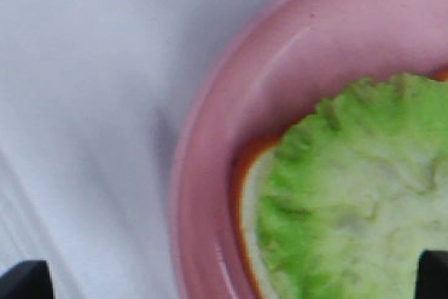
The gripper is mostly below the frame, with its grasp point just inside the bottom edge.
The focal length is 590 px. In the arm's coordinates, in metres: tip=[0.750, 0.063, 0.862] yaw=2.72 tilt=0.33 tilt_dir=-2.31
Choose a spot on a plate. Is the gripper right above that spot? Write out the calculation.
Plate: pixel (422, 10)
Where the gripper would land: (193, 206)
Error right in the image ≈ 0.093 m
Error up in the image ≈ 0.081 m
Image right, in the arm's axes = (cos(yaw), sin(yaw)) = (cos(2.72), sin(2.72)) = (-0.912, 0.409)
Image up, in the arm's axes = (-sin(yaw), cos(yaw)) = (-0.409, -0.912)
Move = error right * image right + error up * image up = 0.093 * (-0.912, 0.409) + 0.081 * (-0.409, -0.912) = (-0.118, -0.036) m
New position = tip + move = (0.750, 0.063) + (-0.118, -0.036) = (0.632, 0.027) m
Length of the move = sqrt((-0.118)^2 + (-0.036)^2) = 0.123 m
Lined up (within 0.02 m)? 0.123 >= 0.02, so no
